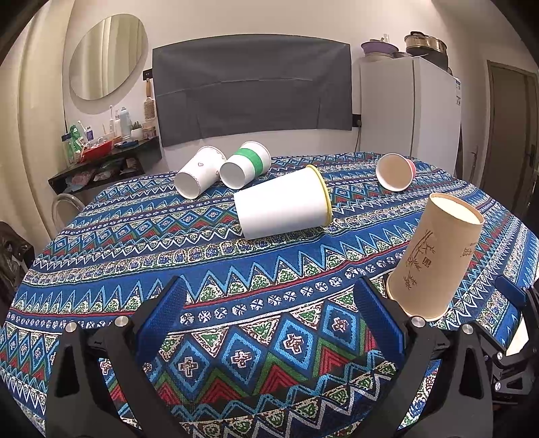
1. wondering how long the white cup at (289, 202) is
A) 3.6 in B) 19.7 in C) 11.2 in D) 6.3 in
A
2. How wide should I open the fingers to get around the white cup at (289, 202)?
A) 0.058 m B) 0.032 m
A
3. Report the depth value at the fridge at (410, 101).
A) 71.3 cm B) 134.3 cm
A
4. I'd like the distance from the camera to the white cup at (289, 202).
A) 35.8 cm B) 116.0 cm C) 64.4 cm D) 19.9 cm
D
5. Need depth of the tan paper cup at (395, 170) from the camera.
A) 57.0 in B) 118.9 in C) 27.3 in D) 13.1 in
D
